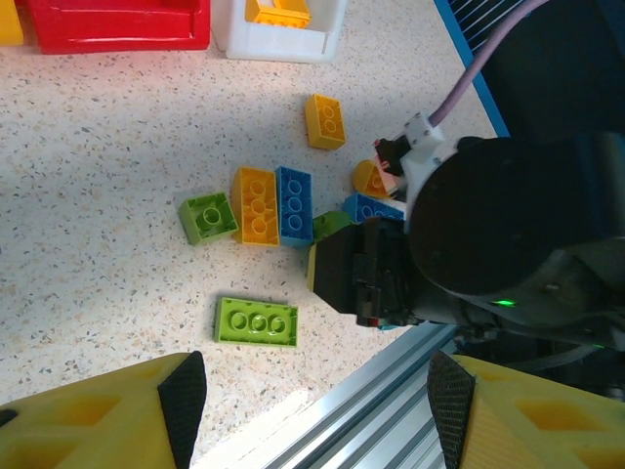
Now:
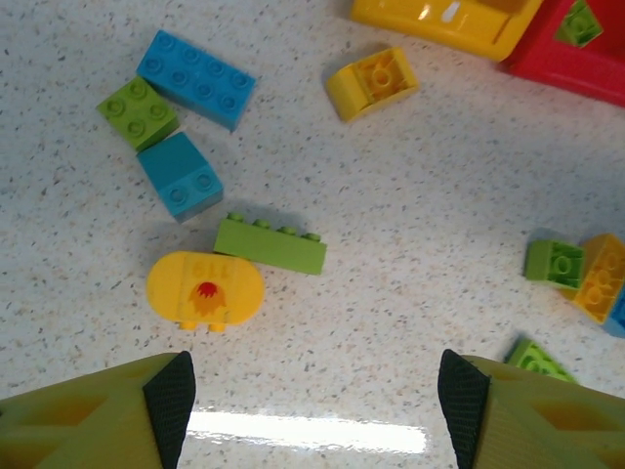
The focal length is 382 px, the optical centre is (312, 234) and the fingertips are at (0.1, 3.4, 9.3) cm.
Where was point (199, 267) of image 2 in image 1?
out of view
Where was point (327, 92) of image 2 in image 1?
out of view
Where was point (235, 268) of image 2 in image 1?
out of view
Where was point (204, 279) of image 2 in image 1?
out of view
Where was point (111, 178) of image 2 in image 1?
out of view
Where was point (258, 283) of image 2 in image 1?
out of view
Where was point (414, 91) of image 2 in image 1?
out of view
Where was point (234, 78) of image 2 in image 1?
out of view
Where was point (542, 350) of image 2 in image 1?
[239, 299]
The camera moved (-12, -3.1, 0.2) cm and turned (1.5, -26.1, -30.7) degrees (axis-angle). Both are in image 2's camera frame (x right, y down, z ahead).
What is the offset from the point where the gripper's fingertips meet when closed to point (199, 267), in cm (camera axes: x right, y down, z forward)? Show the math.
Match in image 1: out of view, so can't triangulate
Depth by eye ≈ 20.7 cm
Right of the camera = (x − centre x) × depth ÷ focal length = (199 − 312) × 20.7 ÷ 382 = -6.1 cm
Down from the camera = (y − centre y) × depth ÷ focal length = (267 − 234) × 20.7 ÷ 382 = 1.8 cm
Offset = (right, down, depth) − fingertips = (-6.1, 1.8, 20.7) − (0.1, 3.4, 9.3) = (-6.2, -1.6, 11.4) cm
Between the fingers? no
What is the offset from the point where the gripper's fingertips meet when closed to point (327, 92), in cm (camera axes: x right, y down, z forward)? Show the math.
Match in image 1: out of view, so can't triangulate
Depth by eye ≈ 26.7 cm
Right of the camera = (x − centre x) × depth ÷ focal length = (327 − 312) × 26.7 ÷ 382 = 1.0 cm
Down from the camera = (y − centre y) × depth ÷ focal length = (92 − 234) × 26.7 ÷ 382 = -9.9 cm
Offset = (right, down, depth) − fingertips = (1.0, -9.9, 26.7) − (0.1, 3.4, 9.3) = (0.9, -13.3, 17.4) cm
Between the fingers? no
